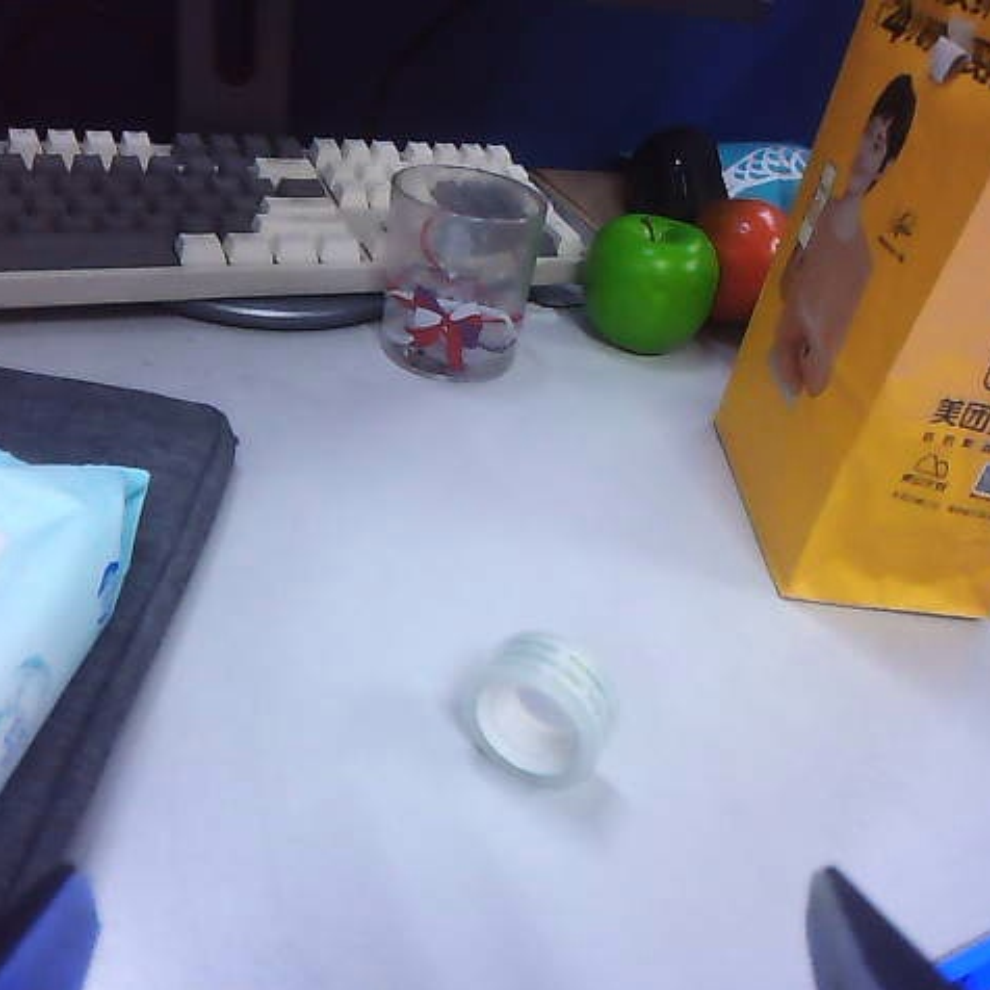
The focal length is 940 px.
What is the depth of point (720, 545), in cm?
42.4
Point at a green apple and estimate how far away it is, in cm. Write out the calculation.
Location: (652, 269)
Edge pixels: (632, 351), (665, 220)
Size in the image = sqrt((665 - 632)^2 + (351 - 220)^2) = 135 px
Real size ≈ 7.8 cm
Depth = focal length * real size / size in the image = 940 * 7.8 / 135 = 54.3 cm
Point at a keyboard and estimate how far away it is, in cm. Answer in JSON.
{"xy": [55, 217], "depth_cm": 46.6}
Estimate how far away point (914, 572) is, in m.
0.392
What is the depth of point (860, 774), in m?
0.329
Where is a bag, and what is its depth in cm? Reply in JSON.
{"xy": [970, 306], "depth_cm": 32.4}
